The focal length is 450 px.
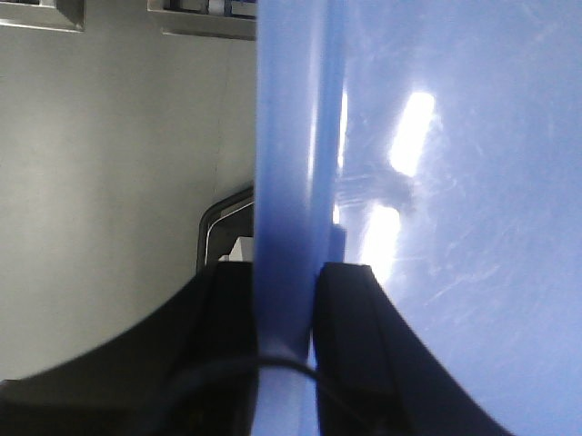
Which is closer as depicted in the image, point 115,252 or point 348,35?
point 348,35

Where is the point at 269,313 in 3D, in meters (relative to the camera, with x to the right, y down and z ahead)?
(-0.002, 0.027, 0.105)

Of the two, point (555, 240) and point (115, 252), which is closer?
point (555, 240)

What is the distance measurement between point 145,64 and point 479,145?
0.924 metres

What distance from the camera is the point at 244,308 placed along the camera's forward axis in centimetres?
9.3

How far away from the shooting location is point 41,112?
0.951m

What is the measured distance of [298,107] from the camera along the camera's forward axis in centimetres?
10.6

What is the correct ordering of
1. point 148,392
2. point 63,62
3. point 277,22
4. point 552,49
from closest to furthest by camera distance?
point 148,392 < point 277,22 < point 552,49 < point 63,62

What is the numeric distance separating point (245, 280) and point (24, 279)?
107.4cm

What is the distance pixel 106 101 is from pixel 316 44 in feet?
3.086

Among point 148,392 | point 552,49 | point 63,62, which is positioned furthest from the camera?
point 63,62

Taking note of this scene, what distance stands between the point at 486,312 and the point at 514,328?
1.2 centimetres

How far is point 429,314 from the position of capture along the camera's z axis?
16.4cm

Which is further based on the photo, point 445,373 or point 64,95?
point 64,95

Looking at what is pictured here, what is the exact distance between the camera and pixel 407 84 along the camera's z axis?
14.0 cm

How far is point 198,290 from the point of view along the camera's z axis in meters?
0.096

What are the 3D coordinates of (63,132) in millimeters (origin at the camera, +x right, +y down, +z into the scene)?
(-455, -139, 951)

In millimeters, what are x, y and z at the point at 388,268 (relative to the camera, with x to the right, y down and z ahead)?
(40, 26, 165)

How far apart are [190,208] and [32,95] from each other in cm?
40.3

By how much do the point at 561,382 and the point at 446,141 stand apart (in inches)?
4.30

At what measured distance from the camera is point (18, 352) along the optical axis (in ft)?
3.732

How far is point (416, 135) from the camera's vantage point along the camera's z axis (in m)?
0.137

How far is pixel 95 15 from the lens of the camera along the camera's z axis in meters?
1.107
